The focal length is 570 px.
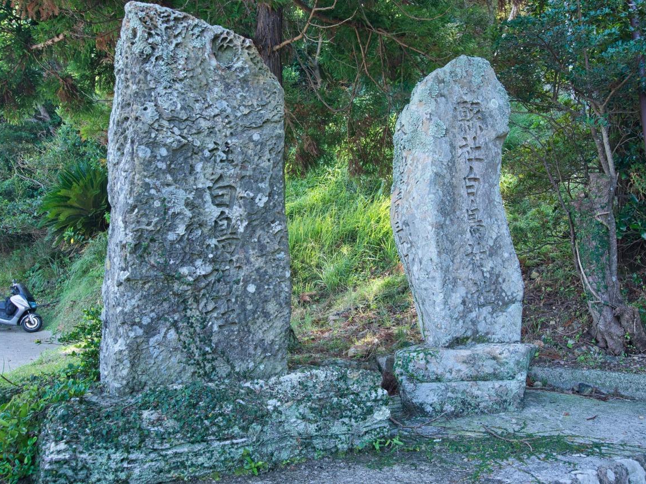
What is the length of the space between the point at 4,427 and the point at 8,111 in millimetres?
4601

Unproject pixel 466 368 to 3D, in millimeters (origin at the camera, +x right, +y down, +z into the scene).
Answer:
(876, 774, 3454)

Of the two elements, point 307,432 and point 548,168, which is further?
point 548,168

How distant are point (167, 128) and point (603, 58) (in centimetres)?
369

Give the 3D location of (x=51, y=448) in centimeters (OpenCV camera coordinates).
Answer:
(-114, 87, 243)

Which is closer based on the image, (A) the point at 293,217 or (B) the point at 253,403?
(B) the point at 253,403

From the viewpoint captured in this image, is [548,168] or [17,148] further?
[17,148]

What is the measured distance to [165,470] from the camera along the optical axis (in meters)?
2.59

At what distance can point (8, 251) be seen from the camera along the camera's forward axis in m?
12.0

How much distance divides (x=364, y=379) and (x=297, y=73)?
18.2ft

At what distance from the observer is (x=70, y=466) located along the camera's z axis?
2.45m

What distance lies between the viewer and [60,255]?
11745 millimetres

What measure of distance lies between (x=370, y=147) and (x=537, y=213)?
7.14 feet

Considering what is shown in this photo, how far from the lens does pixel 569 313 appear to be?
18.1 ft

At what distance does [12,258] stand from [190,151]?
1056 cm

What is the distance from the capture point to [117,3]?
4811mm

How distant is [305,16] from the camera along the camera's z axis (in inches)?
211

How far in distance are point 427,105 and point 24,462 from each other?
9.83ft

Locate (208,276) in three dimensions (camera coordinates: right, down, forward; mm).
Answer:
(-592, 177, 2965)

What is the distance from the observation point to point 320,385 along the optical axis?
300 cm

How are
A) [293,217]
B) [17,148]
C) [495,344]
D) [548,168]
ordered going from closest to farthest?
[495,344]
[548,168]
[293,217]
[17,148]

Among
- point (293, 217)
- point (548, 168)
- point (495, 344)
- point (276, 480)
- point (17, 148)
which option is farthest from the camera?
point (17, 148)

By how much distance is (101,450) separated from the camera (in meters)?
2.49
